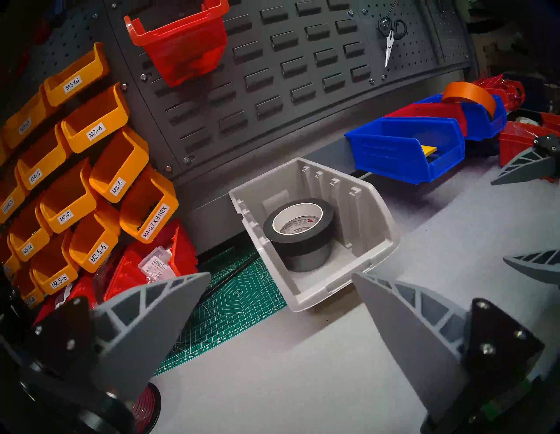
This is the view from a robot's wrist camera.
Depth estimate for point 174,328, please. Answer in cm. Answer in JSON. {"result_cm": 7.9}
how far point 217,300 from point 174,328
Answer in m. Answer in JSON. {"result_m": 0.336}
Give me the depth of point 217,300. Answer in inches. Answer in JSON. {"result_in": 15.2}
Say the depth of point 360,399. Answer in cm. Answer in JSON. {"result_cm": 18.4}
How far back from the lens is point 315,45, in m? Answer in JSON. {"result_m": 0.365}
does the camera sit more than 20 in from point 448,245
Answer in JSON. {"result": false}
